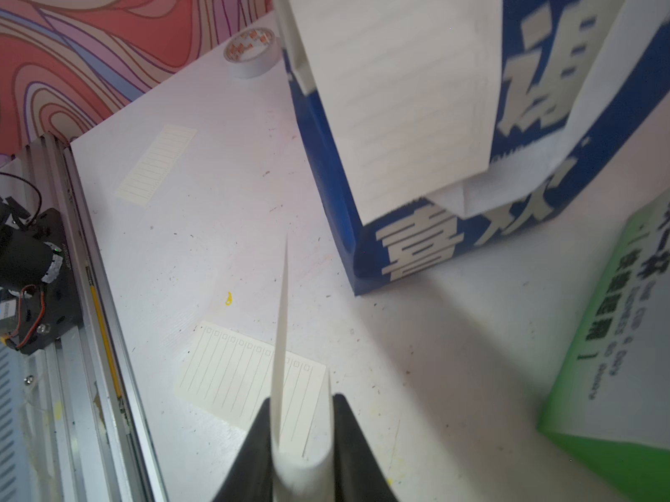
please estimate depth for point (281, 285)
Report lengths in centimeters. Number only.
29.5

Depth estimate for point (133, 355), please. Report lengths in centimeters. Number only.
28.0

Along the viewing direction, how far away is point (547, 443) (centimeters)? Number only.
22.2

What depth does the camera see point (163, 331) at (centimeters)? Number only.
28.7

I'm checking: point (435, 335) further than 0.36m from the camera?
No.

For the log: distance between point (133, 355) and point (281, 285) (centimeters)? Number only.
17.2

